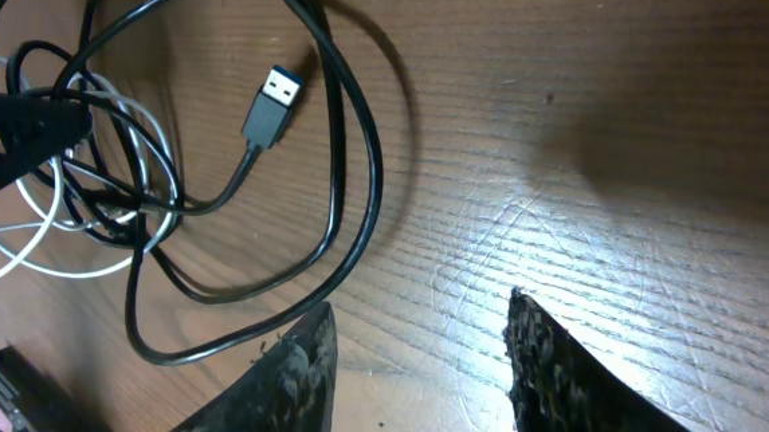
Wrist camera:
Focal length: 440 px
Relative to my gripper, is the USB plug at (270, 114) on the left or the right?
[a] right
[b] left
[b] left
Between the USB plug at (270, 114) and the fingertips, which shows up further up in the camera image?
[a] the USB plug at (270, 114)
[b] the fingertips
[a] the USB plug at (270, 114)
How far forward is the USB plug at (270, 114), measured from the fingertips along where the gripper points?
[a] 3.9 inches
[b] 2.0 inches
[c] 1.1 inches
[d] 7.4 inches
[a] 3.9 inches
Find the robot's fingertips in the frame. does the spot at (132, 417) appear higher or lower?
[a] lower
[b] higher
[a] lower
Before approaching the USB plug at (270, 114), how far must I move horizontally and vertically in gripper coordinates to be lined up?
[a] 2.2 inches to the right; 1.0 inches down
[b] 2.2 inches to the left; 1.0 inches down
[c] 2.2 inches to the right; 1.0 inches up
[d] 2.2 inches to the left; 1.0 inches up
[d] 2.2 inches to the left; 1.0 inches up
